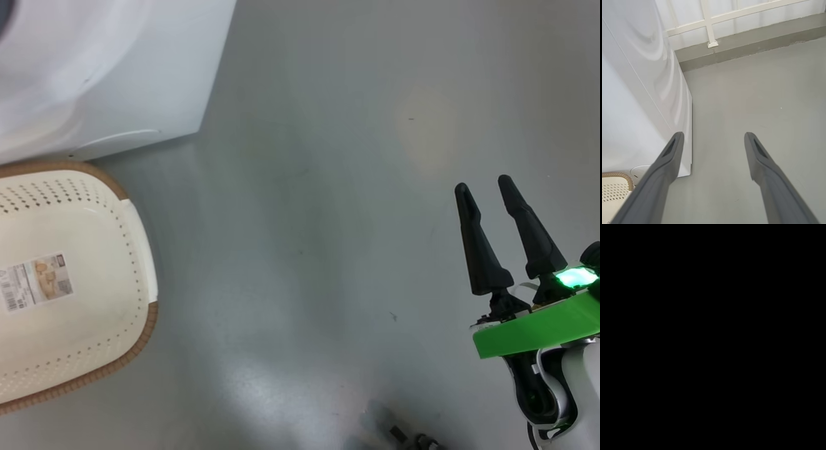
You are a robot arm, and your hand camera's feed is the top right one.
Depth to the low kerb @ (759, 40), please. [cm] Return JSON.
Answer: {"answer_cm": 98.4}
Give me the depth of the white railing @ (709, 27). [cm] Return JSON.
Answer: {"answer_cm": 100.9}
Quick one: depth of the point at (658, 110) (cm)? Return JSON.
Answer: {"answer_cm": 33.7}
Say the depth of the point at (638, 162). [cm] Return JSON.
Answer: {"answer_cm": 38.1}
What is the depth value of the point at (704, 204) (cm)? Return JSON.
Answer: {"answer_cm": 40.8}
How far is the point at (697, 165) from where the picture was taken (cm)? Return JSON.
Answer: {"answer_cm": 50.6}
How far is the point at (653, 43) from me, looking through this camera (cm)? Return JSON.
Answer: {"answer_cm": 40.3}
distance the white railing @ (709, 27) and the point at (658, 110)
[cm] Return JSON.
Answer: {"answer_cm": 86.1}
